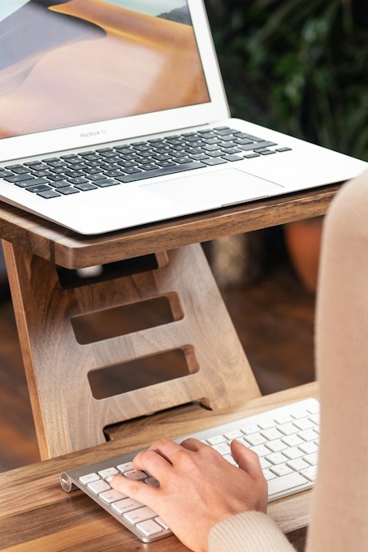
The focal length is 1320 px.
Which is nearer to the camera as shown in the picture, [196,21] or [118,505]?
[118,505]

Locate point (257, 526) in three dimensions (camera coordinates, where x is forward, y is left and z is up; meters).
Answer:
(1.00, -0.06, -0.19)

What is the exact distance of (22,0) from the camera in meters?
1.32

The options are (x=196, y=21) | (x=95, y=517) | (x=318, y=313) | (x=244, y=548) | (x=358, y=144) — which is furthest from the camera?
(x=358, y=144)

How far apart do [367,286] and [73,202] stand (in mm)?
478

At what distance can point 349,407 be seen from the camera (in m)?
0.76

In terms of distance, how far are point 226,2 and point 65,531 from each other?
3048mm

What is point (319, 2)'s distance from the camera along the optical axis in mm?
3858

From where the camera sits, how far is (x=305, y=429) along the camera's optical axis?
4.32 ft

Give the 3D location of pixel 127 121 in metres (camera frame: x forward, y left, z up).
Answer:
(1.37, 0.06, 0.16)

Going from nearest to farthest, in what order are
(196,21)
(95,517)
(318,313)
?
(318,313), (95,517), (196,21)

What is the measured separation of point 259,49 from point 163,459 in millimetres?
2931

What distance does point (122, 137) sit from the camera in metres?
1.36

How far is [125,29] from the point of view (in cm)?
138

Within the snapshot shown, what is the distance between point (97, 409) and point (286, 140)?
1.15ft

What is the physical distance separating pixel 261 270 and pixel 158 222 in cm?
311

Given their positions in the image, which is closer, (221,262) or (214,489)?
(214,489)

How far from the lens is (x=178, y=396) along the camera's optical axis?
1.50 meters

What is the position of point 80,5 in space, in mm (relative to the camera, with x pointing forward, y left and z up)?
(1354, 105, 274)

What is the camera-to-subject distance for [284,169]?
50.9 inches

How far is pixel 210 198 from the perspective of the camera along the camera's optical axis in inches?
47.6

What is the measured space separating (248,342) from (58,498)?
2.55 meters
